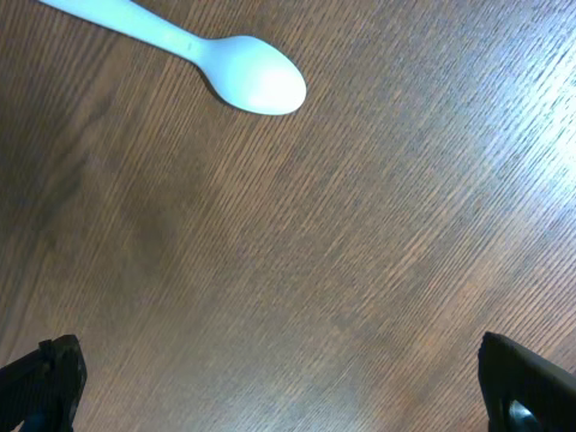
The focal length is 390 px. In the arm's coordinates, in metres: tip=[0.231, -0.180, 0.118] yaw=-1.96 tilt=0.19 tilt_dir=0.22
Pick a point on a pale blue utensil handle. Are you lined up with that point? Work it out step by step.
Pale blue utensil handle: pixel (180, 46)
Going straight down, the gripper lands at: (298, 216)
Error right in the picture ≈ -0.060 m
Error up in the picture ≈ 0.089 m
Picture right, in the arm's axes = (cos(yaw), sin(yaw)) = (cos(-1.96), sin(-1.96)) = (-0.379, -0.925)
Picture up, in the arm's axes = (-sin(yaw), cos(yaw)) = (0.925, -0.379)
Move = error right × picture right + error up × picture up = -0.060 × (-0.379, -0.925) + 0.089 × (0.925, -0.379) = (0.105, 0.022) m
Goal = tip + move = (0.231, -0.180) + (0.105, 0.022) = (0.336, -0.158) m
Distance to move = √(0.105² + 0.022²) = 0.107 m
Lined up (within 0.02 m)? 0.107 ≥ 0.02, so no
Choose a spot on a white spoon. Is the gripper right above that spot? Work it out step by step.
White spoon: pixel (255, 77)
Going straight down, the gripper lands at: (298, 216)
Error right in the picture ≈ -0.021 m
Error up in the picture ≈ 0.073 m
Picture right, in the arm's axes = (cos(yaw), sin(yaw)) = (cos(-1.96), sin(-1.96)) = (-0.379, -0.925)
Picture up, in the arm's axes = (-sin(yaw), cos(yaw)) = (0.925, -0.379)
Move = error right × picture right + error up × picture up = -0.021 × (-0.379, -0.925) + 0.073 × (0.925, -0.379) = (0.075, -0.008) m
Goal = tip + move = (0.231, -0.180) + (0.075, -0.008) = (0.306, -0.188) m
Distance to move = √(0.075² + (-0.008)²) = 0.075 m
Lined up (within 0.02 m)? 0.075 ≥ 0.02, so no
